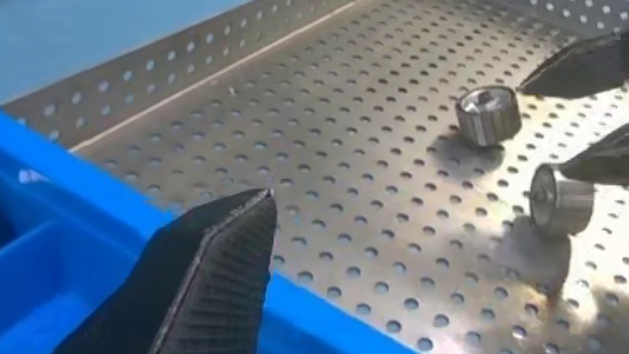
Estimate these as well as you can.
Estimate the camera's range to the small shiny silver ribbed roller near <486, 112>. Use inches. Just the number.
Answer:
14.8
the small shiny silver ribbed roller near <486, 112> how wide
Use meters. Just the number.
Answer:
0.035
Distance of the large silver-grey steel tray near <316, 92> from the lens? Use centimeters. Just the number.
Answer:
41.4
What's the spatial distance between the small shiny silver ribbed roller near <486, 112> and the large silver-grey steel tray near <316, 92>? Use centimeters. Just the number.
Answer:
10.9
